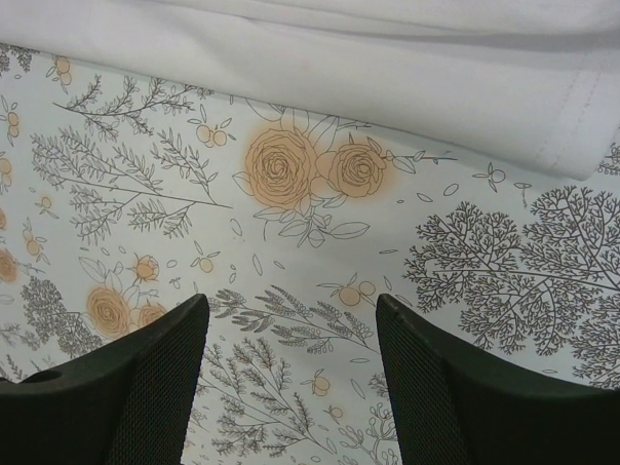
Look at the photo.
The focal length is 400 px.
In gripper-forward terms, how far away is the white cloth at <535, 102> from the tips? Measure in cm. Round it.
Answer: 7 cm
need to line the fingers up with the white cloth at <535, 102>, which way, left or right?
Answer: right
